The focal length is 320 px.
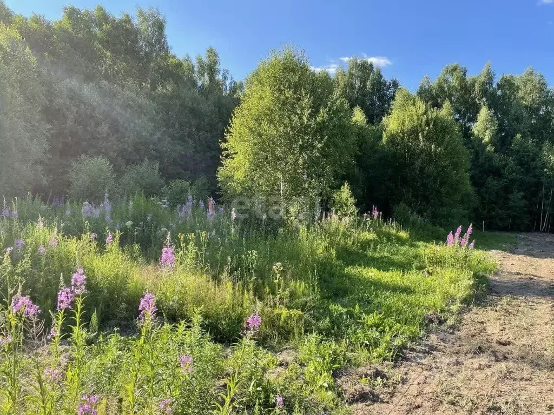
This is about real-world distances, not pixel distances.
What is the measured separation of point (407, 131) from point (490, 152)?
988cm

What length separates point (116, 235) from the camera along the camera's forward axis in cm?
450

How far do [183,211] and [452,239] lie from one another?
19.0 ft

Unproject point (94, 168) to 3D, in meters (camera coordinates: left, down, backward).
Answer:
(5.48, -1.18, -9.62)

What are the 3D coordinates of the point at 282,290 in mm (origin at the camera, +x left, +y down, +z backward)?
(-66, 1066, -4109)

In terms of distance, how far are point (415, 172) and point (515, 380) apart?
13.3 m

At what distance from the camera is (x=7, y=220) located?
16.4 feet

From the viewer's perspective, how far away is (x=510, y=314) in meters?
4.28

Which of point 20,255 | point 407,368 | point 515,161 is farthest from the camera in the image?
point 515,161

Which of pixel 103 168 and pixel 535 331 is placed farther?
pixel 103 168

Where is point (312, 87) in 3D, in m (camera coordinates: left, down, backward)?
(-1.34, -4.56, -12.12)

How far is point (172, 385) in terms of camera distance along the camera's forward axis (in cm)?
188

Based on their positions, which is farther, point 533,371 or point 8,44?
point 8,44

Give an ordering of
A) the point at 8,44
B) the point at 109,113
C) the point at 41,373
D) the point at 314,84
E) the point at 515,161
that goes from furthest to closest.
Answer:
the point at 515,161, the point at 109,113, the point at 314,84, the point at 8,44, the point at 41,373

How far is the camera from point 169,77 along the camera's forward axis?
2406 cm

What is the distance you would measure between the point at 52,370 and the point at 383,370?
2497mm

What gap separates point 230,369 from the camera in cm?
251

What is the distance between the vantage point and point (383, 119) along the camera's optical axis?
18906 mm

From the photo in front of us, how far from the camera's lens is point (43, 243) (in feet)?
12.8

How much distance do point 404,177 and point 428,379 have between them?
1411cm

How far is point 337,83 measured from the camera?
24.4 metres

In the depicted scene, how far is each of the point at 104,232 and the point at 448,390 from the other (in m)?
5.20

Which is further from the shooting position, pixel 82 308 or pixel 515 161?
pixel 515 161
